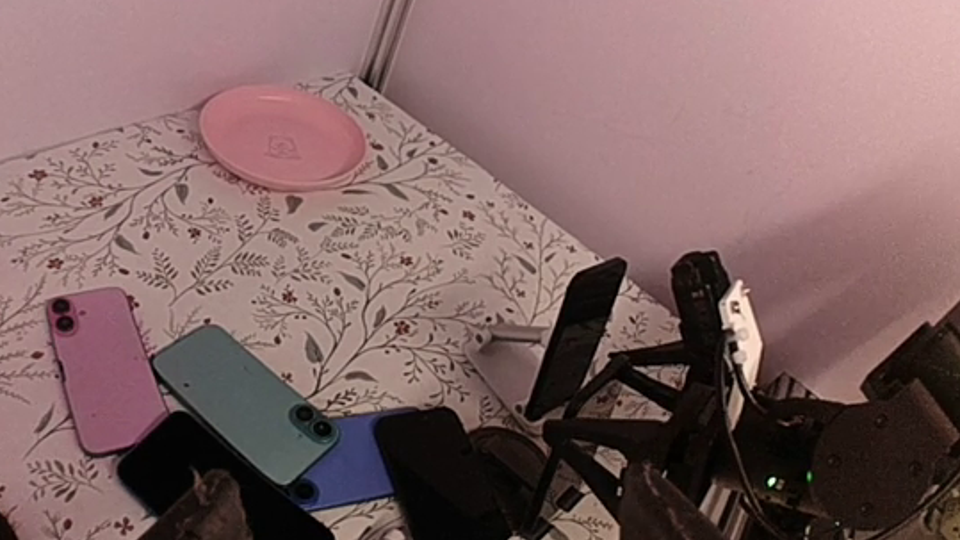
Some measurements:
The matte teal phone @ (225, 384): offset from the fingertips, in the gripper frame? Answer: left by 155mm, down by 222mm, forward by 260mm
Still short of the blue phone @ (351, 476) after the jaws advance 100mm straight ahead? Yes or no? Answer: yes
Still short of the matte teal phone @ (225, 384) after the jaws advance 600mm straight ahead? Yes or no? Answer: no
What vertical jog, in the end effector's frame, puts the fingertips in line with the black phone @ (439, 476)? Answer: down by 279mm
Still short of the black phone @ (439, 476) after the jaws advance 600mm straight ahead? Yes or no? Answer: no
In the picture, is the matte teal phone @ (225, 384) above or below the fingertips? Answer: above
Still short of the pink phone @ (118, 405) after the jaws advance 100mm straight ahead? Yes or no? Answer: yes
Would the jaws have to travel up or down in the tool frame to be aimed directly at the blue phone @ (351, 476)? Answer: down
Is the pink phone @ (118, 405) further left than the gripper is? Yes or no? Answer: yes
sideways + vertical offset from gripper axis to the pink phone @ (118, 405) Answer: left by 225mm, down by 211mm
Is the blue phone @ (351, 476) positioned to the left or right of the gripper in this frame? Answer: left
